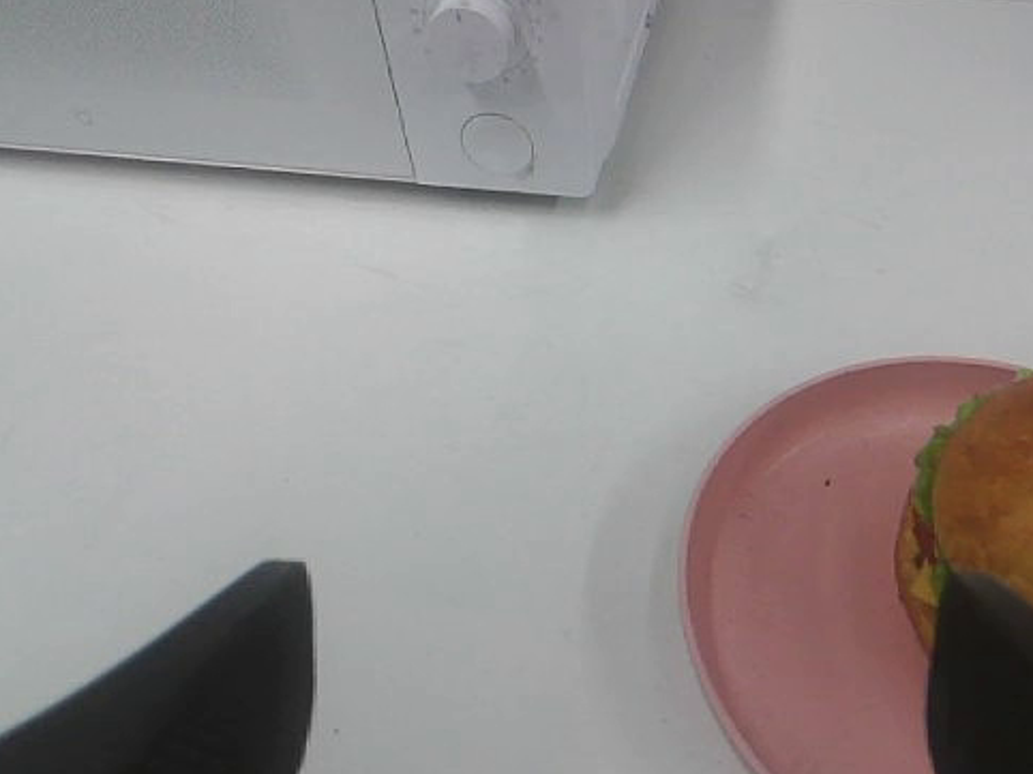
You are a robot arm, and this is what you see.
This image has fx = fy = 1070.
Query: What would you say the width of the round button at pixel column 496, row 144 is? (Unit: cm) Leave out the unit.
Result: 3.4
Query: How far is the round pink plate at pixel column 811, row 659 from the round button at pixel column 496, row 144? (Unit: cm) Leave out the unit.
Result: 28.1
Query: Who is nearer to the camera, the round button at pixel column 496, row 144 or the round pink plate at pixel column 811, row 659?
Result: round pink plate
